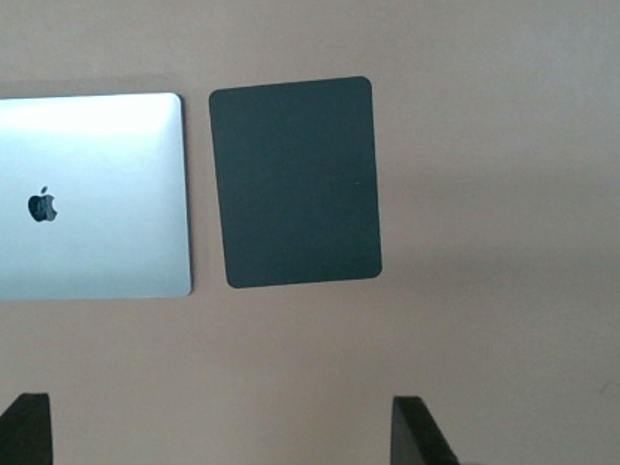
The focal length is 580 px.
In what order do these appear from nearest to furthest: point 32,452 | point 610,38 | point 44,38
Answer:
point 32,452 < point 44,38 < point 610,38

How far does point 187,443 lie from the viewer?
2.128ft

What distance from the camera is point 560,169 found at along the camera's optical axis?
613 mm

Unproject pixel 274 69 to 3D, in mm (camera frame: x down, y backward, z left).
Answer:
(-163, -572, 36)

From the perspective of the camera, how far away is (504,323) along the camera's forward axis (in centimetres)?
64.2

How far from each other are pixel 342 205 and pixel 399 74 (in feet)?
0.471

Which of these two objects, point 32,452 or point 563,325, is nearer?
point 32,452

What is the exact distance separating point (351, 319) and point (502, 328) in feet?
0.531

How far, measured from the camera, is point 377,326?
0.634 m

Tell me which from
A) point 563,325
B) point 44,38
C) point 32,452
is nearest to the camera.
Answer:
point 32,452

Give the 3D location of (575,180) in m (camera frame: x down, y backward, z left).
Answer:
(-0.054, -0.616, -0.271)

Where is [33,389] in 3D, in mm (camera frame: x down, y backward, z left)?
(175, -624, 307)

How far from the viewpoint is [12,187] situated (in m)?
0.570

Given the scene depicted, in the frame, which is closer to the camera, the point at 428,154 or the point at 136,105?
the point at 136,105

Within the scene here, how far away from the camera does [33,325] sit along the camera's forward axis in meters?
0.610

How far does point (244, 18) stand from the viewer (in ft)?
1.840

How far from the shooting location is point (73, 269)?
593 millimetres

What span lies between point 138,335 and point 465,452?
385 millimetres

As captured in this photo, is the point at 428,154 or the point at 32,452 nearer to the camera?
the point at 32,452

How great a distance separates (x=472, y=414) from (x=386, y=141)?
0.317m

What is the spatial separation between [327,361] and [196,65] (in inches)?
13.45

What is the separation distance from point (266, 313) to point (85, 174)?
0.782ft

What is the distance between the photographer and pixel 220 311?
61.9 cm
